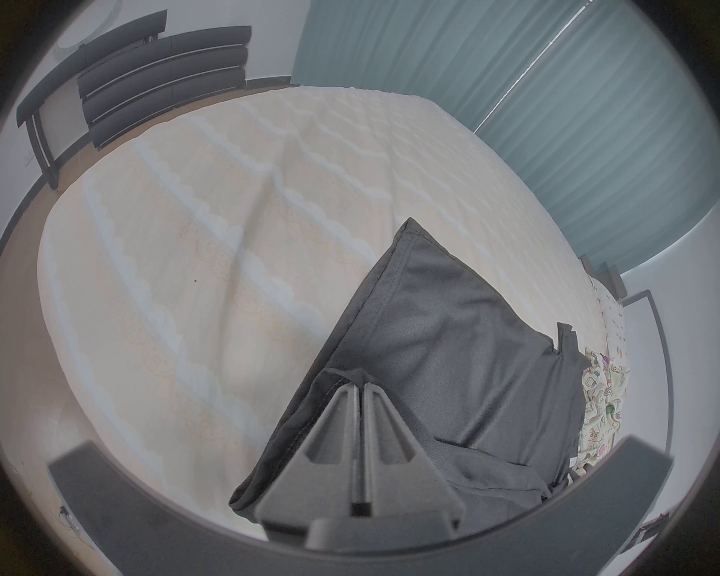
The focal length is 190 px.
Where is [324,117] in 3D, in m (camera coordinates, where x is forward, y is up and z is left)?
(0.261, 0.290, 0.059)

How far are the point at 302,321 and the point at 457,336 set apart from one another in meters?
0.137

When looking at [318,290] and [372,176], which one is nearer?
[318,290]

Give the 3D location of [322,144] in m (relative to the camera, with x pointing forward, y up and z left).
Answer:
(0.225, 0.194, 0.049)

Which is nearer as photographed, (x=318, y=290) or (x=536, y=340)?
(x=318, y=290)

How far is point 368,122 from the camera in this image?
30.7 cm

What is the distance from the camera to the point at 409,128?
1.227 feet

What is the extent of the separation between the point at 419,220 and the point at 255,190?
180 mm

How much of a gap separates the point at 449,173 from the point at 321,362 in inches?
15.63

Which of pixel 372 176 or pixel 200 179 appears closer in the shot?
pixel 200 179

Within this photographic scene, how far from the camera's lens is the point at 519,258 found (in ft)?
1.015

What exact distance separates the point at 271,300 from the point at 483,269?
10.08 inches

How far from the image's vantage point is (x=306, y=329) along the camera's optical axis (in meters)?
0.129

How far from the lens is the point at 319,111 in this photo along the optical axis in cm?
26.3

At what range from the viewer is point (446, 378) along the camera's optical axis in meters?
0.146

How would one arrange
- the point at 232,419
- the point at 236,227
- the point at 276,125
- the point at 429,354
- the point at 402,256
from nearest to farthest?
the point at 232,419 < the point at 236,227 < the point at 429,354 < the point at 402,256 < the point at 276,125

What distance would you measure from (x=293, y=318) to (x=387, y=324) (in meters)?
0.069

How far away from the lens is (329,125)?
0.842 feet

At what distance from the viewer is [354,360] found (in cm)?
12.7

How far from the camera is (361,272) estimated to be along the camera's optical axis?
16.2cm

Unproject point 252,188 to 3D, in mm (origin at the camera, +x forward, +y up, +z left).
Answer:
(153, 91, 98)

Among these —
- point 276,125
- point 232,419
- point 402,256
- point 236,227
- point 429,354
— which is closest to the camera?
point 232,419
